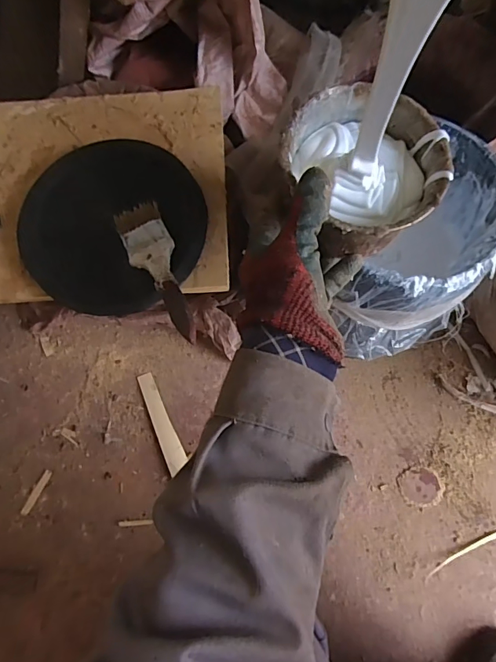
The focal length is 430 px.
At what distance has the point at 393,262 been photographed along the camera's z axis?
58.9 centimetres

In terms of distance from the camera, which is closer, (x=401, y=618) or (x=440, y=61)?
(x=401, y=618)

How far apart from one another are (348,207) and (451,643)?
0.662 m

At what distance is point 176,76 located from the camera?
1.981 ft

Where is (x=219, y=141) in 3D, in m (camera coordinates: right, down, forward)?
(-0.036, -0.242, 0.551)

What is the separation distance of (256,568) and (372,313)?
0.321 metres

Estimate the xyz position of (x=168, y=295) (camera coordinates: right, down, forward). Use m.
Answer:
(-0.083, -0.038, 0.453)

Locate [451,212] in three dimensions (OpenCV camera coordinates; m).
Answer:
(0.269, -0.157, 0.569)

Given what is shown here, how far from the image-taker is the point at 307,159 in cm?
39.4

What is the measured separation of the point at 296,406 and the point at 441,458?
513mm

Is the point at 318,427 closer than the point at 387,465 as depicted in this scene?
Yes

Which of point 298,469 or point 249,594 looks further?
point 298,469

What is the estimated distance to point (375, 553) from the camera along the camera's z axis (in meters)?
0.668

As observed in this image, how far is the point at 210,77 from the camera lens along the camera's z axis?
56.9 cm

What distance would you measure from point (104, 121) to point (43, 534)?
24.63 inches

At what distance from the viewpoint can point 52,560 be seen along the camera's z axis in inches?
26.56

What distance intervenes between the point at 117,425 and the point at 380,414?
1.448 feet

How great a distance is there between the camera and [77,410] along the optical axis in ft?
2.393

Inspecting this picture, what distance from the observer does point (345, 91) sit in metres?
0.375

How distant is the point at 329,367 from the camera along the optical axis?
0.311 m

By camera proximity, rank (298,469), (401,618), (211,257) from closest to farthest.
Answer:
(298,469) < (211,257) < (401,618)

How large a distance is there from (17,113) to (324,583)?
80.0cm

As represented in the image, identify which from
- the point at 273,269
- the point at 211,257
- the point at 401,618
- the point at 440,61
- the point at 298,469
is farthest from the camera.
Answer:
the point at 440,61
